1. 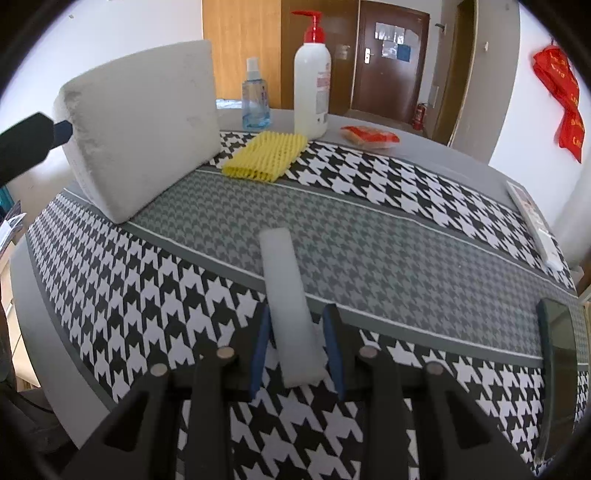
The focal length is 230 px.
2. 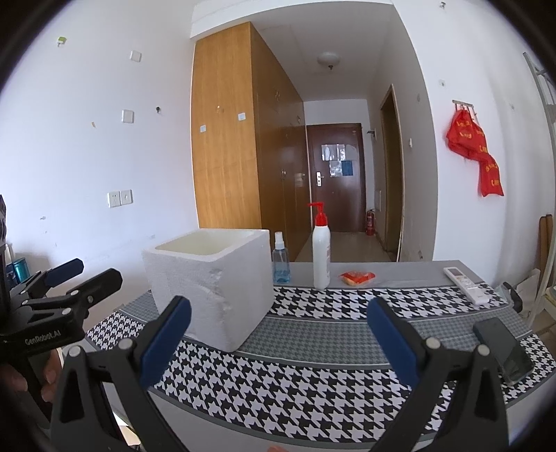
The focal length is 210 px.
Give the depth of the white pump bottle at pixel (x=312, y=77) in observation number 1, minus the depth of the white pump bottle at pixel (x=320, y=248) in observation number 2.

-0.237 meters

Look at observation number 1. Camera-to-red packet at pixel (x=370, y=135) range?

0.273 meters

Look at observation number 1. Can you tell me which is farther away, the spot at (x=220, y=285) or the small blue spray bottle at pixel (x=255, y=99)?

the small blue spray bottle at pixel (x=255, y=99)

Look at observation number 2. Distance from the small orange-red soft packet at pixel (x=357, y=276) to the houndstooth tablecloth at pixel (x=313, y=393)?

0.319 meters

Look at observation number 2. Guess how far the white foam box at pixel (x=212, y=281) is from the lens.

0.265 meters

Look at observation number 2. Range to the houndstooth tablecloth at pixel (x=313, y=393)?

0.215 meters

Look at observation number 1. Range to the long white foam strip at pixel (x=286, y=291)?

0.134 meters

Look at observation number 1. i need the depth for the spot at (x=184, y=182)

0.231 meters

